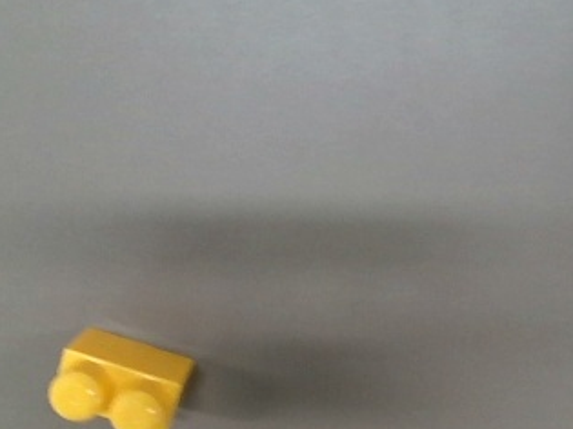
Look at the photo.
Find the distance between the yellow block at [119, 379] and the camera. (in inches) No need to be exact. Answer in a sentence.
Along the camera's viewing axis, the yellow block at [119, 379] is 14 inches out.
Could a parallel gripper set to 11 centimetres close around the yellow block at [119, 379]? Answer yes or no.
Yes.
